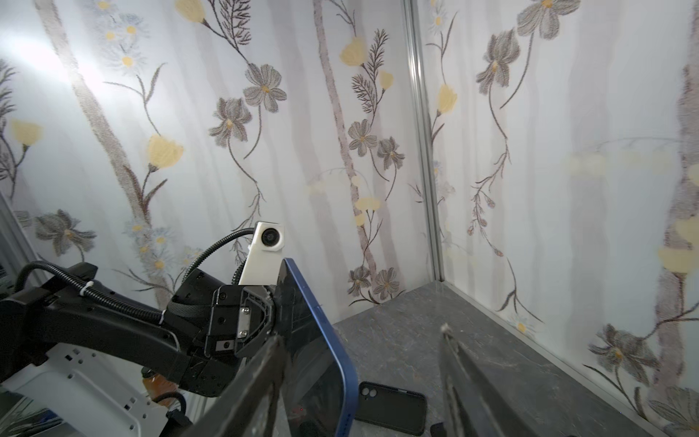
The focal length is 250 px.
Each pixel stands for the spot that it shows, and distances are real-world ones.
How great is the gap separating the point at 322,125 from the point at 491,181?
0.479 meters

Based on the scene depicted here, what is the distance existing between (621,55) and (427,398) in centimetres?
65.8

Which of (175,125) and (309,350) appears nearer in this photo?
(309,350)

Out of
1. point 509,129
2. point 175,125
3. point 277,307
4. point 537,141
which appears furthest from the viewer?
point 175,125

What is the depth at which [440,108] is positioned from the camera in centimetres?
73.9

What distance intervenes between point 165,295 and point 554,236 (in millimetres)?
949

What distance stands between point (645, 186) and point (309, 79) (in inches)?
28.21

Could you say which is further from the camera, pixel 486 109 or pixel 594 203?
pixel 486 109

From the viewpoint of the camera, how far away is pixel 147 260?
0.624 meters

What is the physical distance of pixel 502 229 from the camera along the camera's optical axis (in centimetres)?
63.9

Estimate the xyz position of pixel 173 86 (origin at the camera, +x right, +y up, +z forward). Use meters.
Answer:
(-0.437, 0.271, 0.579)

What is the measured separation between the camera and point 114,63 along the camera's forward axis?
1.764 feet

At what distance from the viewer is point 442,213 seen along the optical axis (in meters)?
0.848

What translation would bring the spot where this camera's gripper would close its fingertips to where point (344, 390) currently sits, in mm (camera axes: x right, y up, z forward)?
(-6, -26, 16)

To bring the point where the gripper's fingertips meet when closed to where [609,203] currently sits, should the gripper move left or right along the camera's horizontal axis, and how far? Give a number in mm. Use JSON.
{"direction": "right", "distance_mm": 432}

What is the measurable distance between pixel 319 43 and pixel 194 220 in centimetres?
55.4

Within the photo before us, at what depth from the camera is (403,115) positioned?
790mm

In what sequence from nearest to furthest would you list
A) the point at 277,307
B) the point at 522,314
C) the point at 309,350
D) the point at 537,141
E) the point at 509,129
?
the point at 309,350
the point at 277,307
the point at 537,141
the point at 509,129
the point at 522,314

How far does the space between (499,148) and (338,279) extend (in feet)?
1.912

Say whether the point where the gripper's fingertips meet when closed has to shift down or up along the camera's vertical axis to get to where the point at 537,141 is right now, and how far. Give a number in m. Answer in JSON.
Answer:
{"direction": "up", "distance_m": 0.182}

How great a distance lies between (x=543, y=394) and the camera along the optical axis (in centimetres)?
48.2

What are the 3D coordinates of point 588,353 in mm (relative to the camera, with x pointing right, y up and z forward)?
(471, -278, 507)

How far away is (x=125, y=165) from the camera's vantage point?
0.574 metres

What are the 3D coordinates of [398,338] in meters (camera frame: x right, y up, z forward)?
(0.110, -0.335, 0.684)

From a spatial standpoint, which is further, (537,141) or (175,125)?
(175,125)

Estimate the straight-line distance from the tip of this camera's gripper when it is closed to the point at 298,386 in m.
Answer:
0.088

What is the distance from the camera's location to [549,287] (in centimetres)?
55.9
